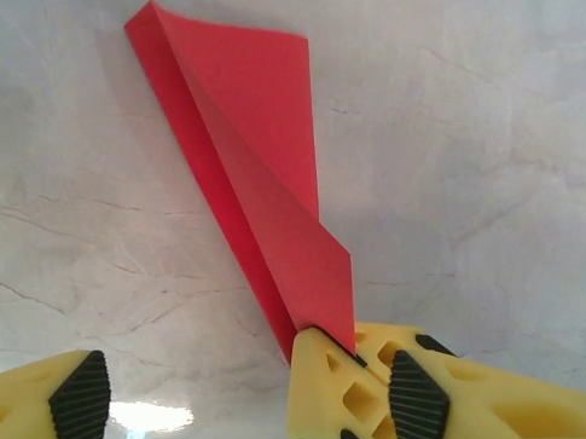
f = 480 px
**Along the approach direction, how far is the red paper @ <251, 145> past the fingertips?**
Around 11.1 centimeters forward.

